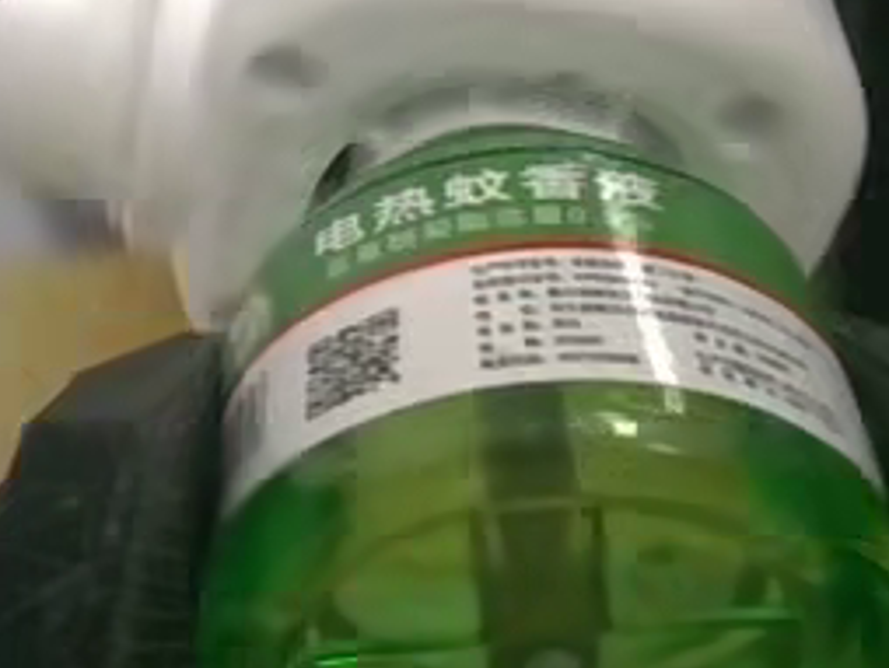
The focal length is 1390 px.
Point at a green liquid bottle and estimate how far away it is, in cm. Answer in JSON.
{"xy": [449, 641], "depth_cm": 7.8}
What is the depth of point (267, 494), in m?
0.08
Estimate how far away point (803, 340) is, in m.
0.08
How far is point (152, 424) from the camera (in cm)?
7.8
